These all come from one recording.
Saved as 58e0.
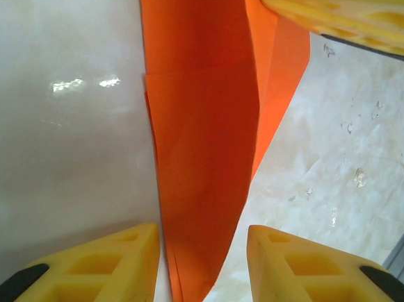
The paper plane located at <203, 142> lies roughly 33 mm from the fingertips.
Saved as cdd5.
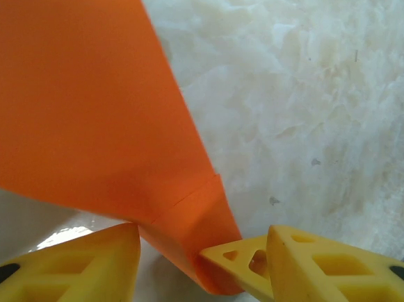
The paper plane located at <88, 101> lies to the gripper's left.
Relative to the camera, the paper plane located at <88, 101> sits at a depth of 100 mm.
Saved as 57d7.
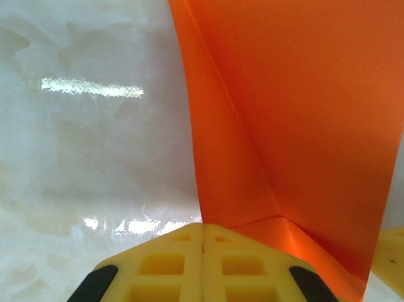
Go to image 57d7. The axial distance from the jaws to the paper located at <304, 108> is 22 mm.
